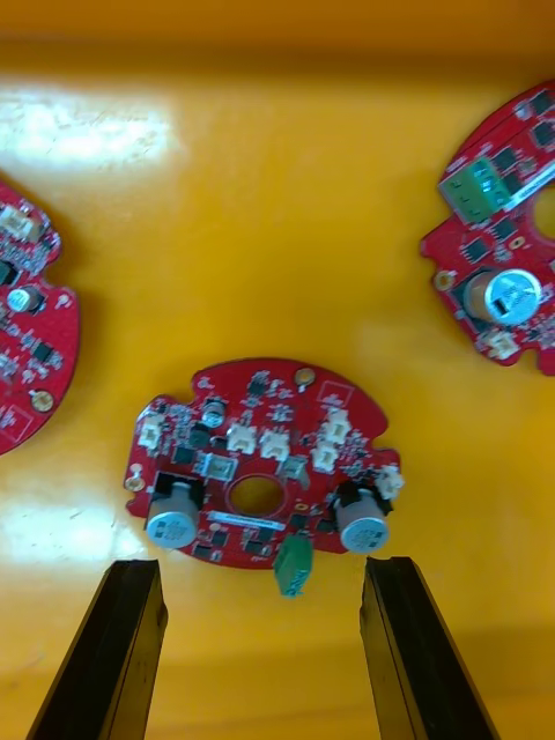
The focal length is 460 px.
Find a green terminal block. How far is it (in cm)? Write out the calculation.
Pixel: (479, 191)
Opposite edges: (453, 207), (499, 177)
Span in pixels = √((499 − 453)² + (207 − 177)²) = 55 px
Real span ≈ 1.6 cm
Distance = focal length × real span / span in pixels = 460 × 1.6 / 55 = 13.4 cm
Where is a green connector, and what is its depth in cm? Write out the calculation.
Pixel: (294, 563)
Opposite edges: (283, 595), (302, 536)
Span in pixels = √((302 − 283)² + (595 − 536)²) = 62 px
Real span ≈ 2.1 cm
Distance = focal length × real span / span in pixels = 460 × 2.1 / 62 = 15.6 cm
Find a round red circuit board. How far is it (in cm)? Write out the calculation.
Pixel: (288, 412)
Opposite edges: (134, 437), (372, 485)
Span in pixels = √((372 − 134)² + (485 − 437)²) = 243 px
Real span ≈ 8.4 cm
Distance = focal length × real span / span in pixels = 460 × 8.4 / 243 = 15.9 cm
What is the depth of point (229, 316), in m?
0.15
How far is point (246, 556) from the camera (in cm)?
17.3
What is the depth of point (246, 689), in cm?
19.9
